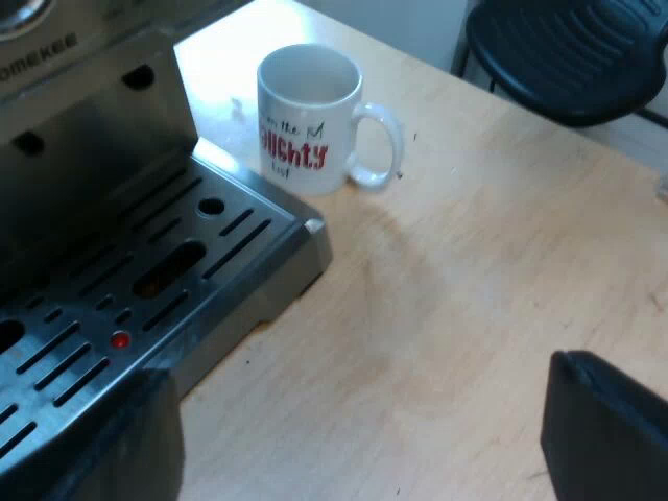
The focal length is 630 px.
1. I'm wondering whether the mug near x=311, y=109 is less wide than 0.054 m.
no
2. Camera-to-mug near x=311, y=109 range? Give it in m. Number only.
0.456
